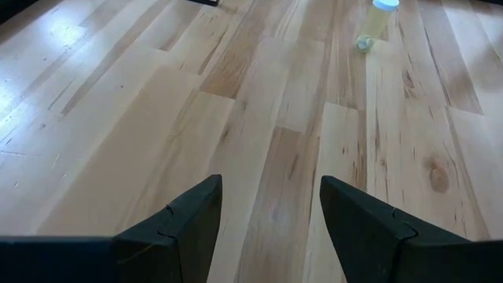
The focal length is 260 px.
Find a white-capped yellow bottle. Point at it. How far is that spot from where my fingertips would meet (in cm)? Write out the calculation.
Where the fingertips would meet: pixel (276, 188), depth: about 11.0 cm
White-capped yellow bottle: pixel (383, 12), depth: about 27.4 cm
Ahead = object depth - fingertip depth = 27.4 - 11.0 = 16.4 cm
Right of the fingertips: about 13.1 cm
Down from the fingertips: about -16.2 cm
Total distance = sqrt(ahead^2 + right^2 + down^2) = sqrt(16.4^2 + 13.1^2 + (-16.2)^2) = 26.5 cm
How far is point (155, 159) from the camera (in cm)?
20.6
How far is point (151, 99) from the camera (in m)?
0.240
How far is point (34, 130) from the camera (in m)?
0.210
